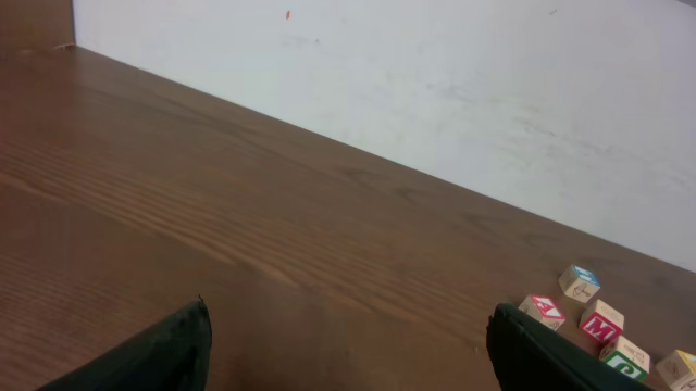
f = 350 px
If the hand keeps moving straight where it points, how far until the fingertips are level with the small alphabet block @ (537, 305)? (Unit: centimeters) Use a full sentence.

Along the tool axis, the small alphabet block @ (537, 305) sits beyond the tool tip by 20.1 centimeters.

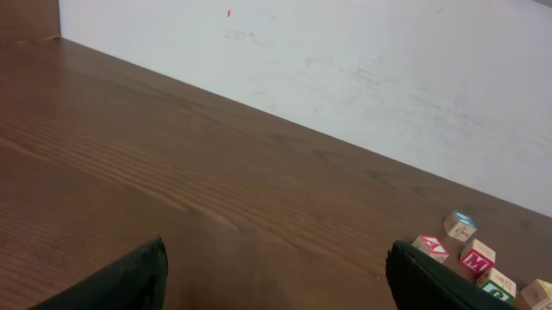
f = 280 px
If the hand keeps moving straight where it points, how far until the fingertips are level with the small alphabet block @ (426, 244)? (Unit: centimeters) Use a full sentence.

Along the tool axis, the small alphabet block @ (426, 244) sits beyond the tool tip by 19.9 centimeters.

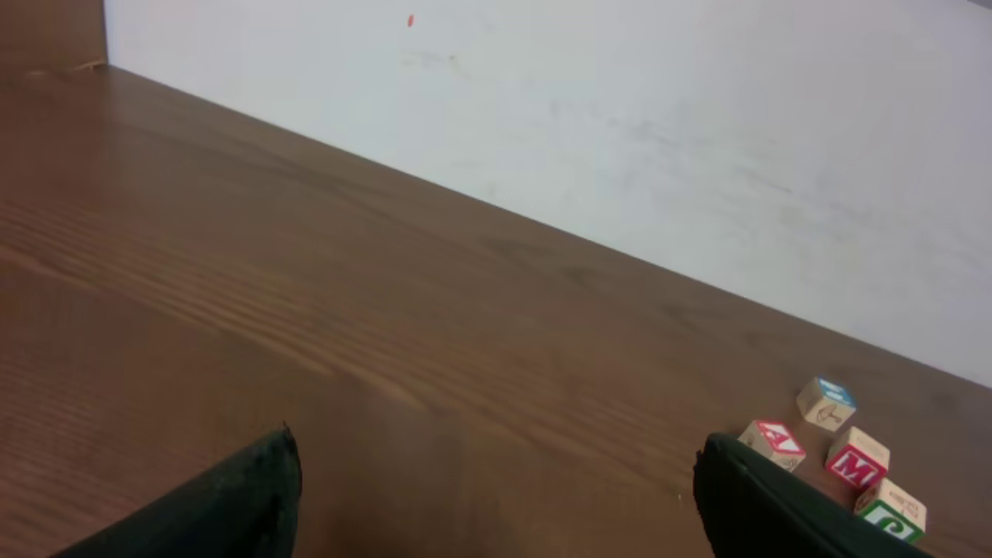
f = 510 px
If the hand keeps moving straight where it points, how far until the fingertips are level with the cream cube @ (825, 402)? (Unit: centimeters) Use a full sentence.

Along the tool axis, the cream cube @ (825, 402) sits beyond the tool tip by 27.2 centimeters.

